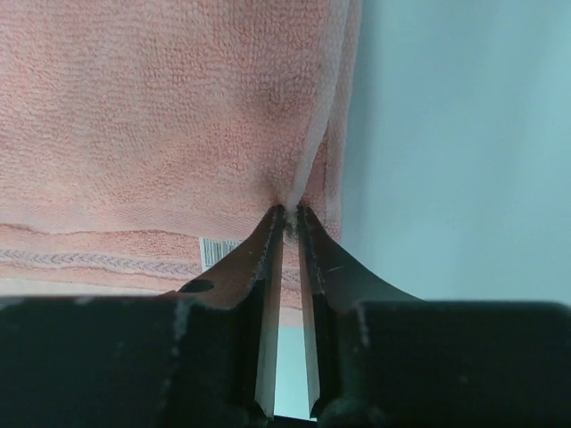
**Question:** How far does the point at (486, 64) lie from the point of view of this shot?
**Answer:** 0.131 m

**Question:** How far does the point at (389, 103) lie from the point of view of this shot?
**Answer:** 0.143 m

**Question:** How far does the barcode label seen at (214, 251) lie from the point of view of this shot?
**Answer:** 0.180 m

